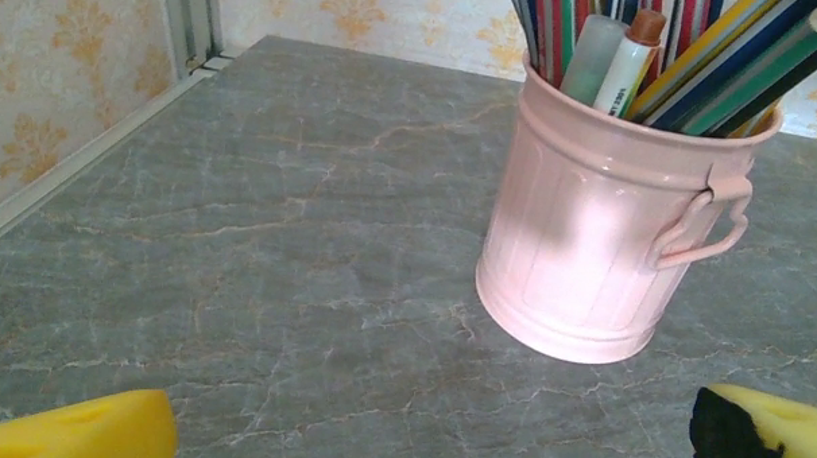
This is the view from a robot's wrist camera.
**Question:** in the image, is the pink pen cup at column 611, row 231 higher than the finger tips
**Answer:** Yes.

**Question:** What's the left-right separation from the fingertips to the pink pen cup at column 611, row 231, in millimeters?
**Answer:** Around 67 mm to the right.

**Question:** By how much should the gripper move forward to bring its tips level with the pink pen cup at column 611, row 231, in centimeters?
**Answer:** 10.4 cm in the pointing direction.

